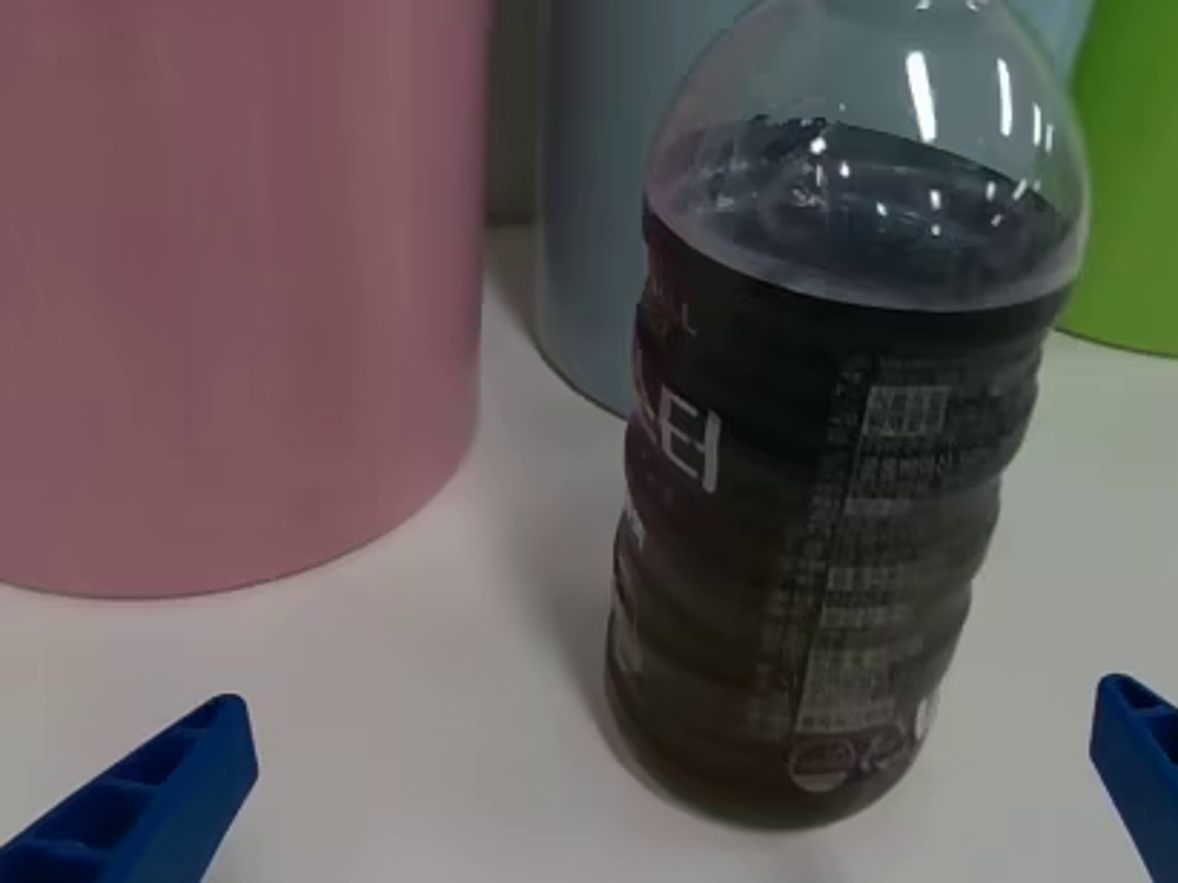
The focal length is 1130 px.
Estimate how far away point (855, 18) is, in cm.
15.2
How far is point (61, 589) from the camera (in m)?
0.254
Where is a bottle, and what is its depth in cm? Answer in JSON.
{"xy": [861, 245], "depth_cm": 15.1}
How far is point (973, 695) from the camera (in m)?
0.256
